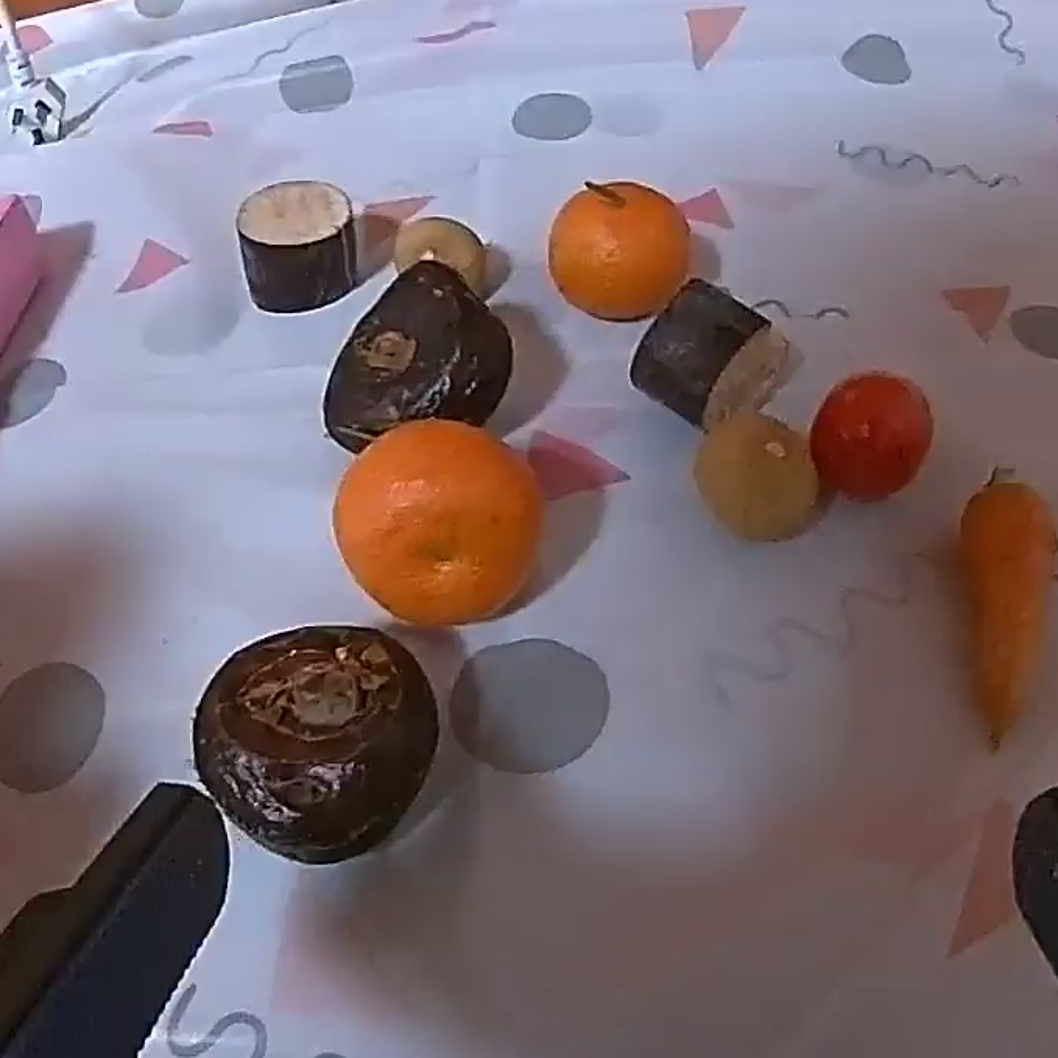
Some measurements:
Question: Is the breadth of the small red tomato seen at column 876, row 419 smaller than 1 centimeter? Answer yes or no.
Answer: No.

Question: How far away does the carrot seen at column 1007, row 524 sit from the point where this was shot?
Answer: About 19.1 centimeters from the camera.

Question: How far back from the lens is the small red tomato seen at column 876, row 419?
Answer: Approximately 20.5 centimeters.

